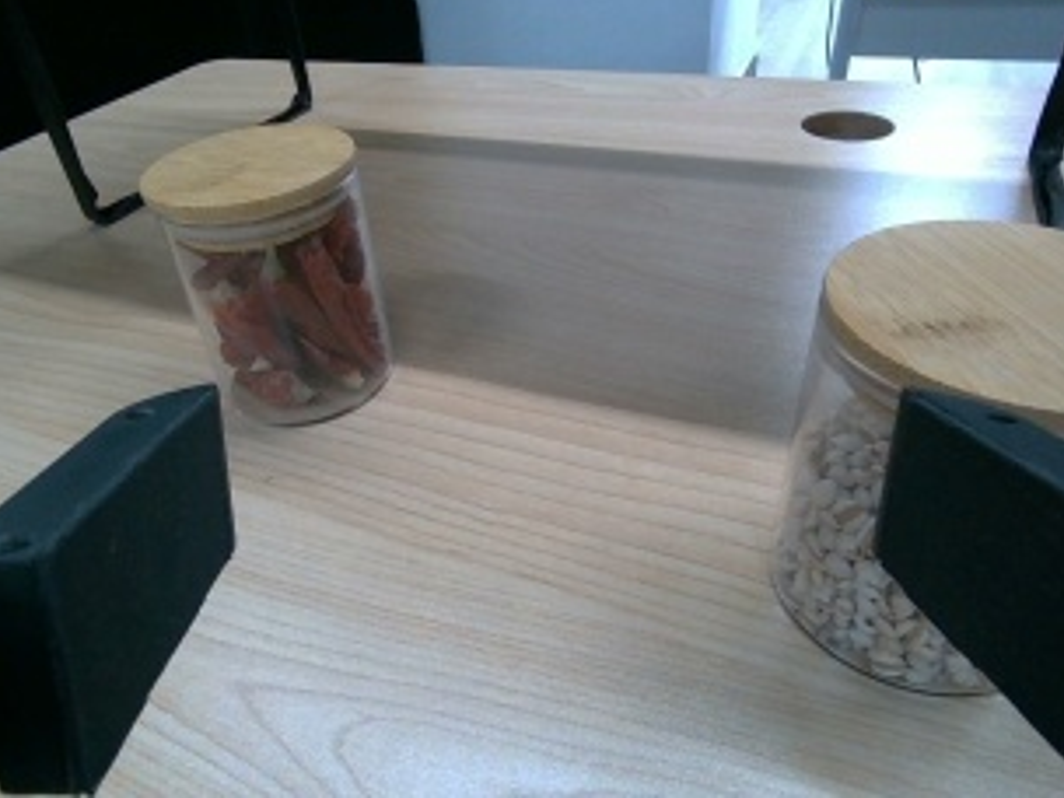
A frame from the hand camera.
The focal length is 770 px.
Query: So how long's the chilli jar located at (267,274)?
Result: It measures roughly 0.101 meters.
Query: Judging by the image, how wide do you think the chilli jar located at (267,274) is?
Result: 0.061 meters or so.
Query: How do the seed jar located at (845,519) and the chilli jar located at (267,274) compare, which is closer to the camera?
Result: The seed jar, by the look of it.
